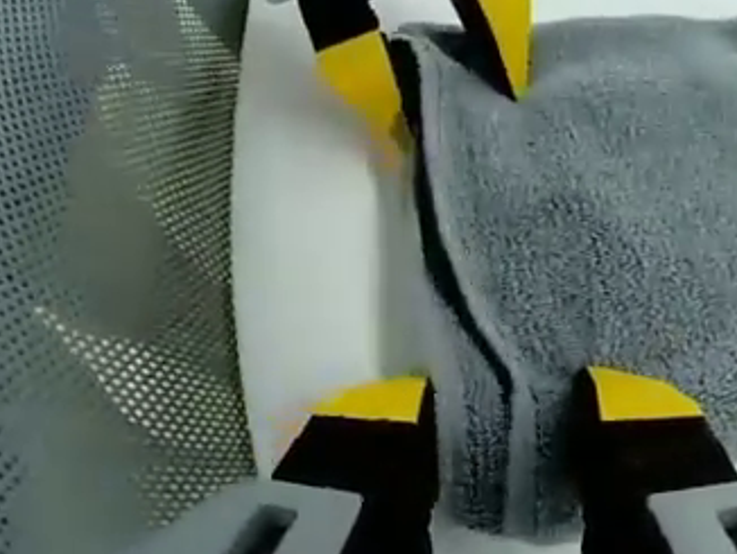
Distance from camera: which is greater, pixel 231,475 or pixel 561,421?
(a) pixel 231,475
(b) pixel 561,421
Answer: (a) pixel 231,475
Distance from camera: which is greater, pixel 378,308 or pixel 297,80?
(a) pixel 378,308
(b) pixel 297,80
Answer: (b) pixel 297,80
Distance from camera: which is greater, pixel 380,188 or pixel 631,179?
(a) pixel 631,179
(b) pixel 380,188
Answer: (b) pixel 380,188
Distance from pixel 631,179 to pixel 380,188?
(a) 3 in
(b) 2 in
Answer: (a) 3 in
